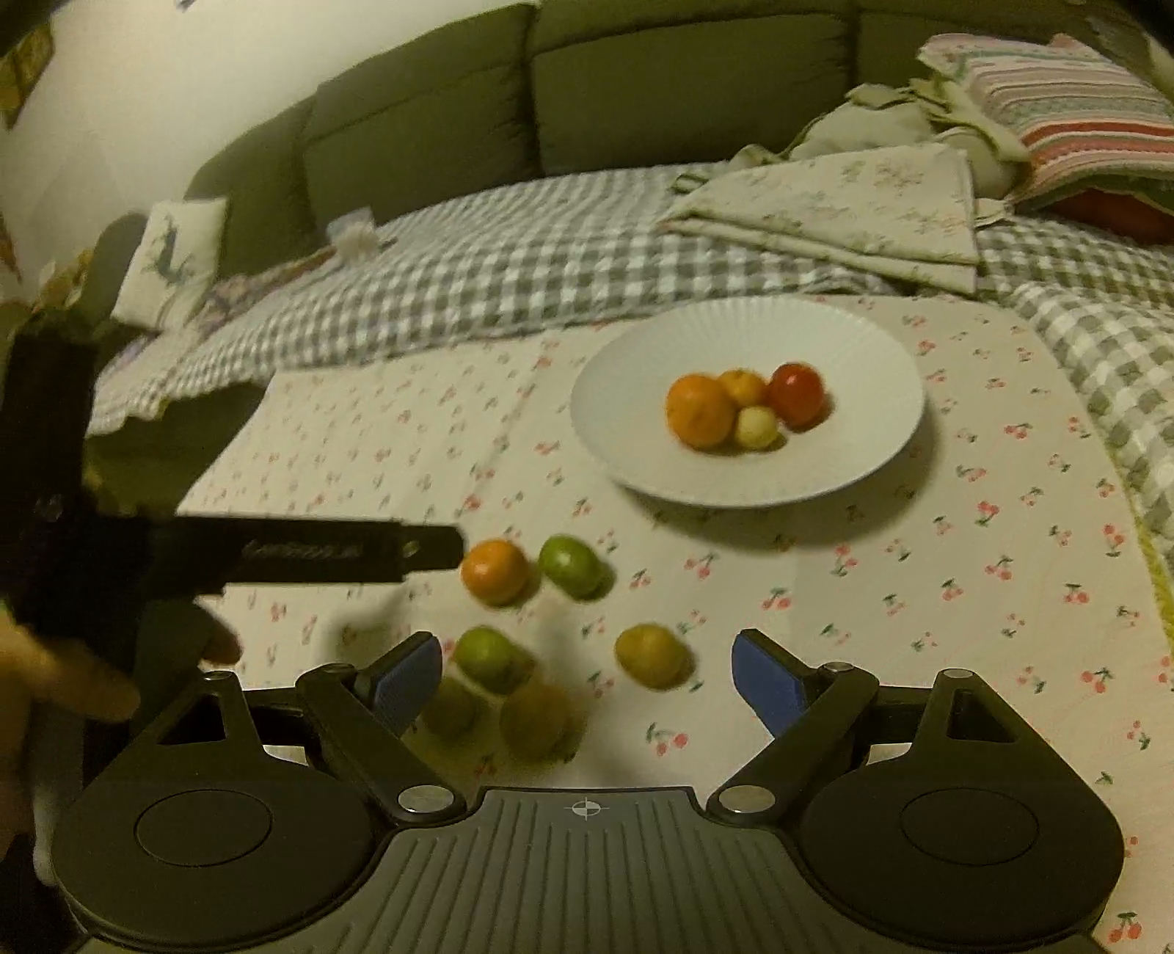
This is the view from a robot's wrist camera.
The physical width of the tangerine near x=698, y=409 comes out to 3.8 centimetres.
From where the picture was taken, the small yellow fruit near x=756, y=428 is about 29.7 centimetres away.
